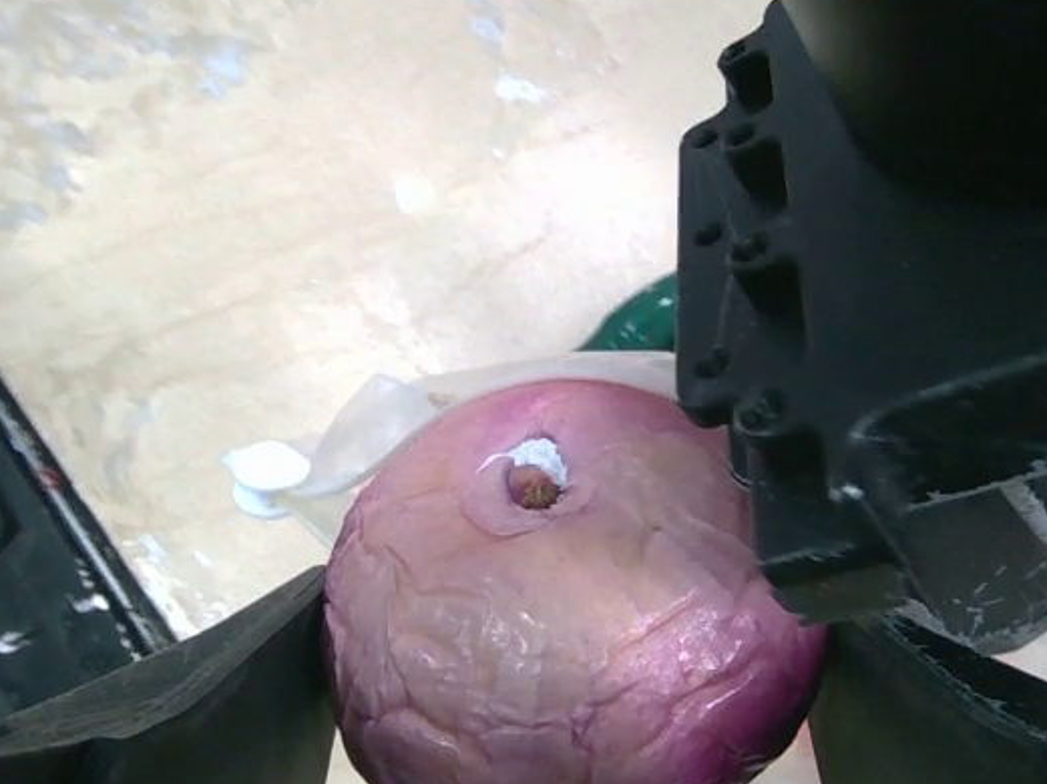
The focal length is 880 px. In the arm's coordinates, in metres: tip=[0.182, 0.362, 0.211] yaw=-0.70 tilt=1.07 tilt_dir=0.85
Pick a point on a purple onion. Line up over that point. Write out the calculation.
Purple onion: at (545, 561)
Where the gripper would land: (574, 583)
Gap right in the picture ≈ -0.005 m
Gap up in the picture ≈ -0.002 m
Picture right, in the arm's axes = (cos(yaw), sin(yaw)) = (cos(-0.70), sin(-0.70)) = (0.765, -0.644)
Picture up, in the arm's axes = (-sin(yaw), cos(yaw)) = (0.644, 0.765)
Move = gap right × picture right + gap up × picture up = -0.005 × (0.765, -0.644) + (-0.002) × (0.644, 0.765) = (-0.005, 0.002) m
Target = tip + move = (0.182, 0.362) + (-0.005, 0.002) = (0.177, 0.364) m
Distance to move = √((-0.005)² + 0.002²) = 0.005 m
Lined up to begin with (within 0.02 m)? 0.005 < 0.02, so yes
